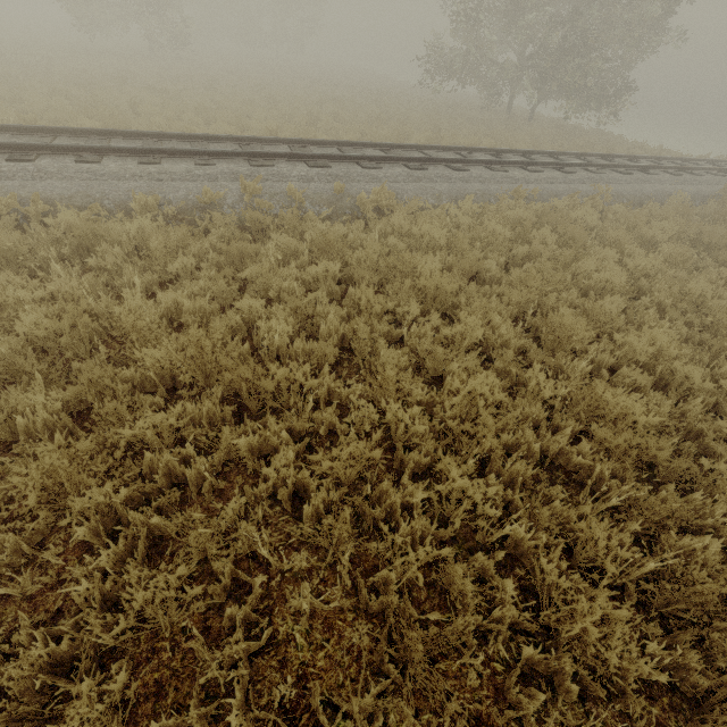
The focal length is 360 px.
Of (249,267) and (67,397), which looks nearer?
(67,397)

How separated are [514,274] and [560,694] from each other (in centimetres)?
527

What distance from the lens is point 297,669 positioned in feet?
7.79

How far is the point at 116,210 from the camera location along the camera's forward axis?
6480 millimetres

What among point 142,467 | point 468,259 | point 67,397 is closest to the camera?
point 142,467

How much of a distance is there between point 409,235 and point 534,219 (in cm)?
337

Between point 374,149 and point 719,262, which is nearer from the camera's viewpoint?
point 719,262

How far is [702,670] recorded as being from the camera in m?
2.49

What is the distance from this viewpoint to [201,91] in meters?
18.2

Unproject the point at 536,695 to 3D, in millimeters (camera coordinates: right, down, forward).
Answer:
(1082, 2074, 2270)

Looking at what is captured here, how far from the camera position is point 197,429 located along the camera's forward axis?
11.0ft

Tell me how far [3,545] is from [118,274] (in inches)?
159

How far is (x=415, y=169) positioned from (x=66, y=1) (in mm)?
28621

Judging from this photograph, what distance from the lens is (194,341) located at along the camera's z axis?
3736 millimetres

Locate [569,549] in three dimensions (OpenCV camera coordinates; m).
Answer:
(1.80, 1.62, 3.18)

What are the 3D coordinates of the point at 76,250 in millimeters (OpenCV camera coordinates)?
(-4525, -1783, 5734)

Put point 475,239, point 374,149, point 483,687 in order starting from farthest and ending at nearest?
1. point 374,149
2. point 475,239
3. point 483,687

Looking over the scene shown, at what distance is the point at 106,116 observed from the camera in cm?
1112

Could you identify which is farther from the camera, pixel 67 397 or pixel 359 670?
pixel 67 397

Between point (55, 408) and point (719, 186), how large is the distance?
2062 centimetres

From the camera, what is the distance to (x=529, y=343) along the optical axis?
5301 mm

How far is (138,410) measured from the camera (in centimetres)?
355
